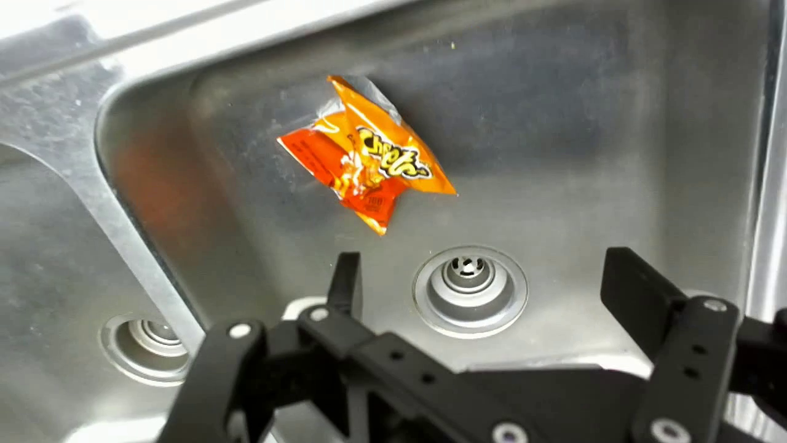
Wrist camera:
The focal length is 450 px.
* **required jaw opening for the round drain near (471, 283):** 114 mm
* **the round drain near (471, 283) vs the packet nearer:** the packet
